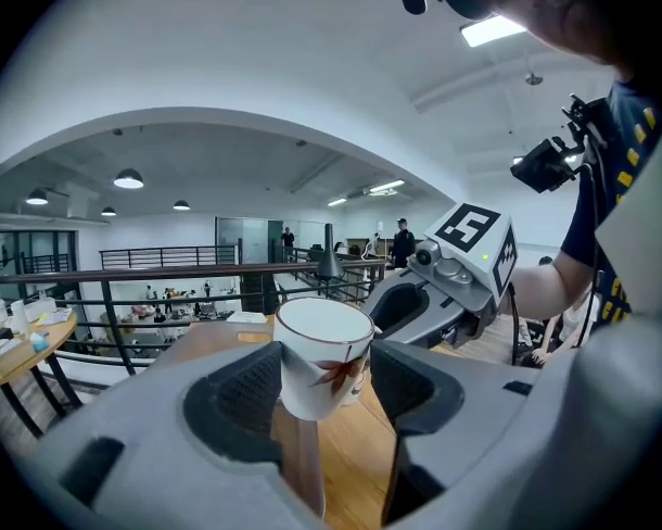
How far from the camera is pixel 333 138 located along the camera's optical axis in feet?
4.133

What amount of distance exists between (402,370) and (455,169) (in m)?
4.221

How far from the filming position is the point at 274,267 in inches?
47.61

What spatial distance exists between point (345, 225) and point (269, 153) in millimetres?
3754

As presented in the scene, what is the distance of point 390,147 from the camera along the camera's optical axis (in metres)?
1.619

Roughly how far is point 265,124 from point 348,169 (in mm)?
3653

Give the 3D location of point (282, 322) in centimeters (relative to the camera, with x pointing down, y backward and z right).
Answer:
(3.6, -9.8, -3.1)

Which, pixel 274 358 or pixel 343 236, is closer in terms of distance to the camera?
pixel 274 358

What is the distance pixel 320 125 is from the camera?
1.149 meters

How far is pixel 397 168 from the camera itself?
5.838ft

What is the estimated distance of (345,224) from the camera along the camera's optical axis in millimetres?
6259

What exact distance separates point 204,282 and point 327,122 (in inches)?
223.17

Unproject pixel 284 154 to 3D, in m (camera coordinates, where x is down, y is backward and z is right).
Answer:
(-2.687, -3.427, -1.103)

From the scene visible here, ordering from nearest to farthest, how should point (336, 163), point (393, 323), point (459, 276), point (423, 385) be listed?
point (423, 385) → point (459, 276) → point (393, 323) → point (336, 163)

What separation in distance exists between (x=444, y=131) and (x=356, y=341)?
385.5 cm

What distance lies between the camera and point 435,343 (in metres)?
0.128

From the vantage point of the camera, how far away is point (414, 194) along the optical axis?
459.8 centimetres

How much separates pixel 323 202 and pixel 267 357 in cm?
659.8

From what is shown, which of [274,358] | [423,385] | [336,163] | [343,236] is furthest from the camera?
[343,236]

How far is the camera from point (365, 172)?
422.2cm

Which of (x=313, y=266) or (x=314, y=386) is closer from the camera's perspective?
(x=314, y=386)

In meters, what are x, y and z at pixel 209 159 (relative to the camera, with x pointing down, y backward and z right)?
(-2.696, -3.092, -3.049)

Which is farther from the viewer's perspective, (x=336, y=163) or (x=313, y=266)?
(x=336, y=163)
